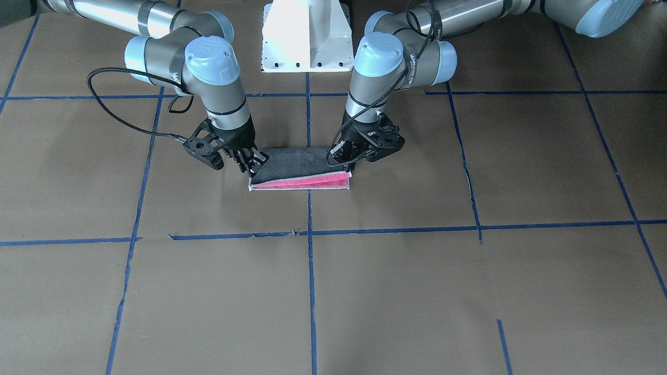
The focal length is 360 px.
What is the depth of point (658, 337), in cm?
77.3
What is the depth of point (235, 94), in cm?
61.2
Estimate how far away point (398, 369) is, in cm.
72.5
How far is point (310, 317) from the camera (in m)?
0.757
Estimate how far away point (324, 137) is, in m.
0.940
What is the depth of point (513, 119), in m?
0.991
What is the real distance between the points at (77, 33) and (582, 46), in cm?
153.1
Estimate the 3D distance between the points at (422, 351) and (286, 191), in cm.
46.3
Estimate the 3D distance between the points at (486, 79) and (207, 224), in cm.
87.0
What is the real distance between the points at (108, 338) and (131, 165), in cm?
39.5
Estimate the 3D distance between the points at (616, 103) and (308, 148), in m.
0.894
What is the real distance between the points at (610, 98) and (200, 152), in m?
1.130
